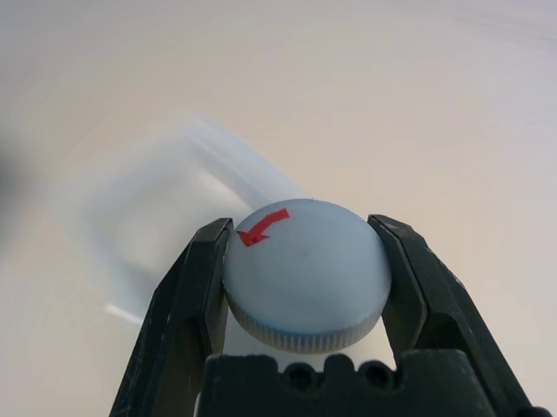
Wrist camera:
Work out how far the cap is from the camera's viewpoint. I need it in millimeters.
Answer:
Approximately 96 mm.
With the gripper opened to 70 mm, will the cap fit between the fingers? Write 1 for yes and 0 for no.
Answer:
1
